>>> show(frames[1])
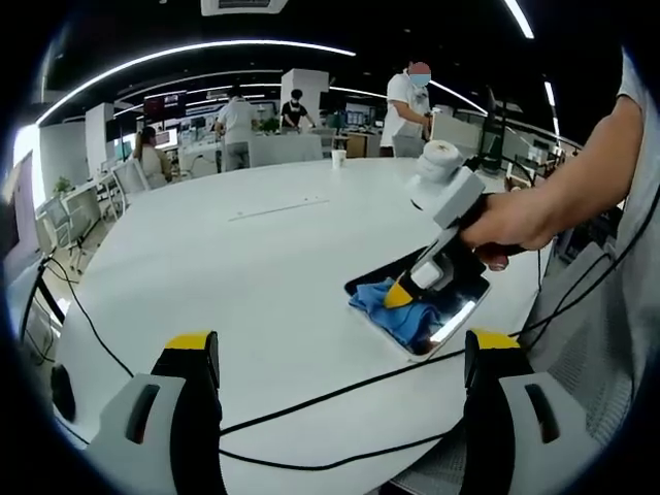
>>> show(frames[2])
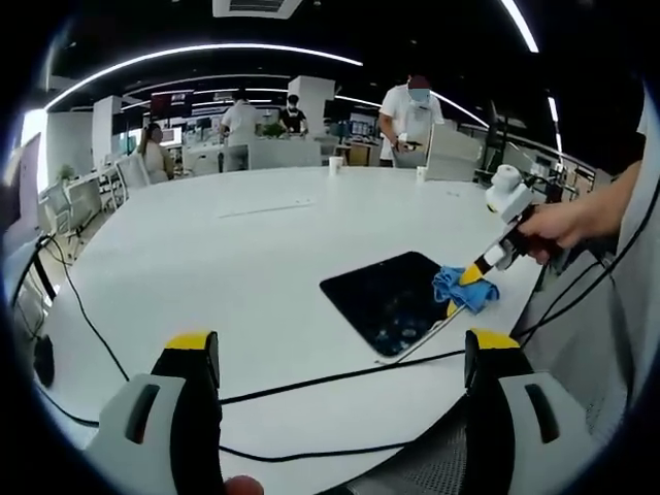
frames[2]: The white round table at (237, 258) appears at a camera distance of 373 millimeters.
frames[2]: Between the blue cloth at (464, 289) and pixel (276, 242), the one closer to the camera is the blue cloth at (464, 289).
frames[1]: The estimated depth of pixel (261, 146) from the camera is 1057 millimeters.
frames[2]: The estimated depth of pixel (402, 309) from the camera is 294 millimeters.
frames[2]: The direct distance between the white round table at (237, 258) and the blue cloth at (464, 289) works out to 399 millimeters.
